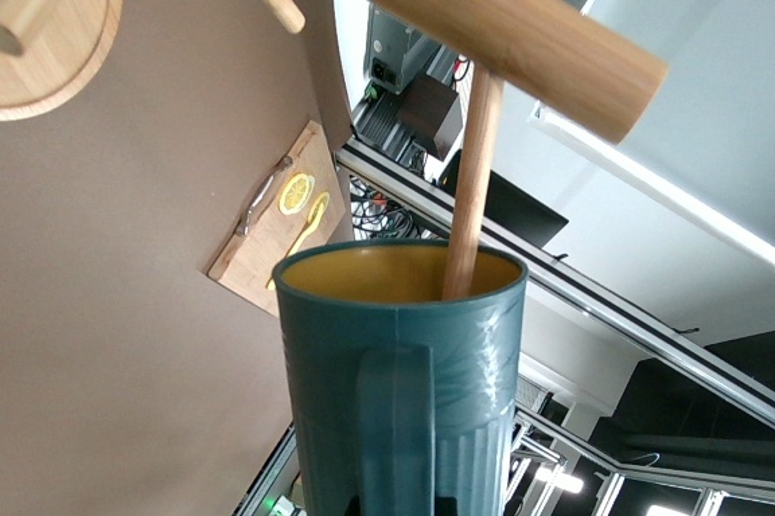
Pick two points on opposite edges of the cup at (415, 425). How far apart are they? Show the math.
Real size ~ 7.1 cm
Endpoints: (295, 425), (511, 425)
Size in pixels = 511 - 295 = 216 px
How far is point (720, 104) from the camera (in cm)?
255.5
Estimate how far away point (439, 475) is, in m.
0.163
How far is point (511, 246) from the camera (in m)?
0.787
